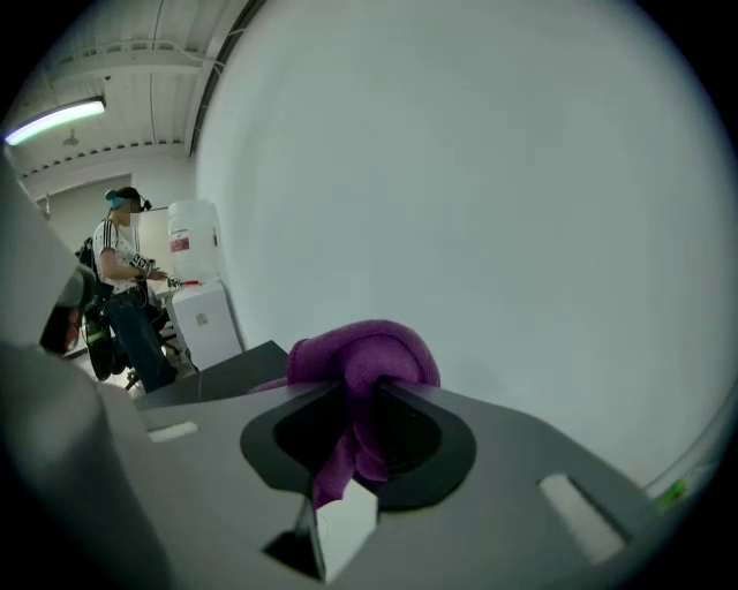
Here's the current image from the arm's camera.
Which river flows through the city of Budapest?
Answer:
The Danube
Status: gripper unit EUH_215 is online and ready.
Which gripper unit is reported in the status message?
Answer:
The status message reports gripper unit EUH_215.
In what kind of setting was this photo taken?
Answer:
The photo was taken indoors, in a room with a large plain wall and a light fixture on the ceiling.
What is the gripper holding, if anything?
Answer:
The gripper is holding a purple cloth between its jaws.
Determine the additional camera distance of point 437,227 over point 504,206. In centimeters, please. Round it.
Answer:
4 cm.
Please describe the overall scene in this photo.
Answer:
A wide-angle view shows a gripper with dark jaws grasping soft purple fabric in front of a large, pale wall. On the left, a person wearing a light top and dark trousers stands beside a water dispenser with a large bottle on top. A lit tubular lamp is mounted on the ceiling above.
